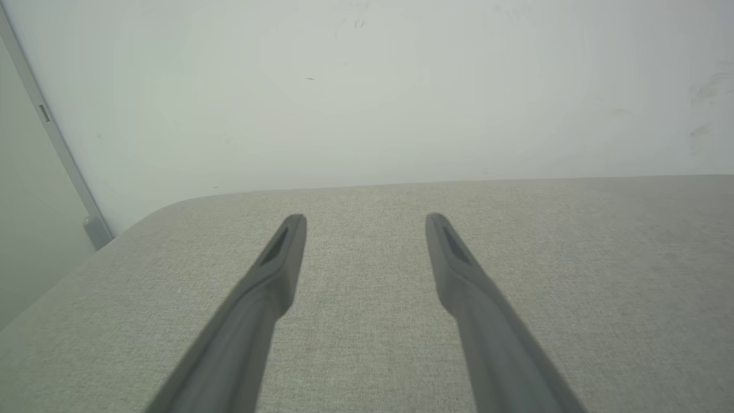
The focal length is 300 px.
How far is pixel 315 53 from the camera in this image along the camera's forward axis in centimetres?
59.8

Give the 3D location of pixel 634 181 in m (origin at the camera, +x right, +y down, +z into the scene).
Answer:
(0.424, -0.040, 0.452)

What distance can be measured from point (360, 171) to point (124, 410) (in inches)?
22.45

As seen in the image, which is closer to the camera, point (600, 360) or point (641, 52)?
point (600, 360)

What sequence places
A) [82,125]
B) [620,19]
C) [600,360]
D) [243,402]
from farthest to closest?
[82,125]
[620,19]
[600,360]
[243,402]

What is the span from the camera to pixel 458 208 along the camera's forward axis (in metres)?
0.408

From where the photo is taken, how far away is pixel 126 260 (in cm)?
38.6

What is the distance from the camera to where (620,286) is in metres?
0.262

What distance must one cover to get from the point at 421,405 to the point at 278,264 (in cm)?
17.9

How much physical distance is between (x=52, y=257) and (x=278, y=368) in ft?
2.688

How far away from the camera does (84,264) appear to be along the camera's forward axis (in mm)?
404

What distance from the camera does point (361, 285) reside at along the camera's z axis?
11.68 inches

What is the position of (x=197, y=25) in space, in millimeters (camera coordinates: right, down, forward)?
(-330, -354, 583)

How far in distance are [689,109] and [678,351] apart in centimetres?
69.4

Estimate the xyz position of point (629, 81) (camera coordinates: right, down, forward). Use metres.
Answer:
(0.545, -0.260, 0.585)

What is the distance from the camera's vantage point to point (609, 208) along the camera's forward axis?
376 millimetres

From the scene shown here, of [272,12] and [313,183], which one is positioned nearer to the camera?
[272,12]

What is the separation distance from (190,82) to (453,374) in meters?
0.717

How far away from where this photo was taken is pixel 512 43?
22.30 inches

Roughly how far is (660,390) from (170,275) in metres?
0.446

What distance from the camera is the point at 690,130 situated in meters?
0.623

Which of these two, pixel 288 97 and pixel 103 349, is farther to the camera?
pixel 288 97

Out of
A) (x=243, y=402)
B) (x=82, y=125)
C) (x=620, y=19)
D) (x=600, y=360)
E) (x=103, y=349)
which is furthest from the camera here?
(x=82, y=125)
